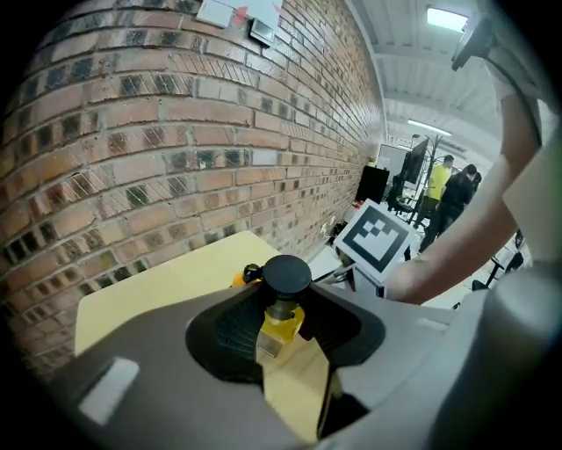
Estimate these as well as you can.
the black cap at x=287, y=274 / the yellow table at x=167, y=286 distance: 13.5 in.
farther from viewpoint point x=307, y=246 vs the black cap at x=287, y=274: Point x=307, y=246.
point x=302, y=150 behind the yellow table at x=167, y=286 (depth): 13.4 in.
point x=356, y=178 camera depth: 67.4 in.
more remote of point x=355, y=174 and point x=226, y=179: Point x=355, y=174.
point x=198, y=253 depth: 13.9 in.
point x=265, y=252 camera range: 15.6 in.
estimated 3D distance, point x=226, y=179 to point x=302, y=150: 15.5 in.
